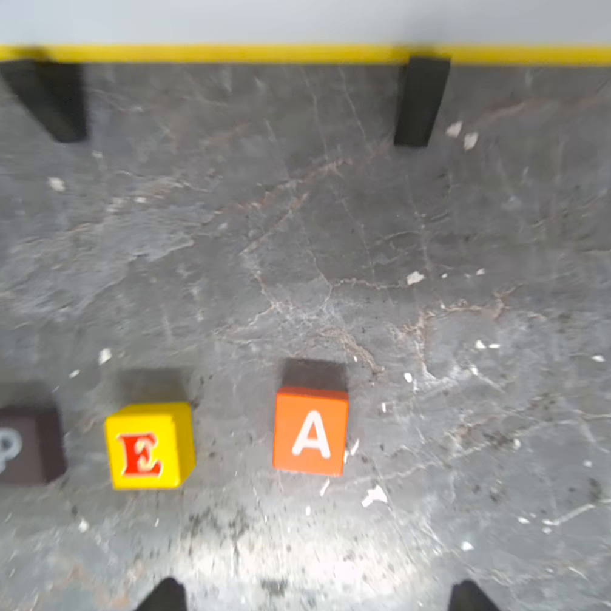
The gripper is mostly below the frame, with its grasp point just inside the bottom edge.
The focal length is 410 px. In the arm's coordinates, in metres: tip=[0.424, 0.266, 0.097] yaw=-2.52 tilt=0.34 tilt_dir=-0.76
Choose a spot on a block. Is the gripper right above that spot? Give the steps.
Block: at (310, 411)
Where the gripper would land: (338, 473)
Gap right in the picture: about -0.011 m
Gap up in the picture: about 0.024 m
Picture right, in the arm's axes = (cos(yaw), sin(yaw)) = (cos(-2.52), sin(-2.52)) = (-0.813, -0.582)
Picture up, in the arm's axes = (-sin(yaw), cos(yaw)) = (0.582, -0.813)
Move = gap right * picture right + gap up * picture up = -0.011 * (-0.813, -0.582) + 0.024 * (0.582, -0.813) = (0.023, -0.013) m
New position = tip + move = (0.424, 0.266) + (0.023, -0.013) = (0.447, 0.253) m
Length of the move = sqrt(0.023^2 + (-0.013)^2) = 0.026 m
Lined up (within 0.02 m)? 0.026 >= 0.02, so no
